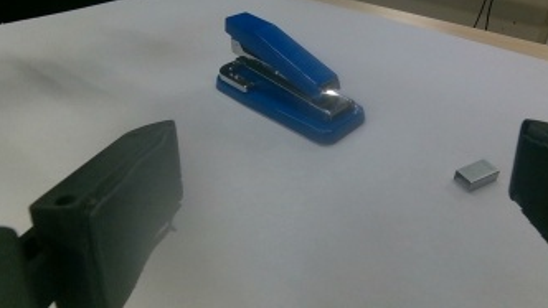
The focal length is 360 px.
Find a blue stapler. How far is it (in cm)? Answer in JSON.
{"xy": [276, 79], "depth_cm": 28.2}
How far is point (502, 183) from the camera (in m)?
0.22
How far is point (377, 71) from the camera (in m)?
0.34
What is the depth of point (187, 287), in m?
0.16
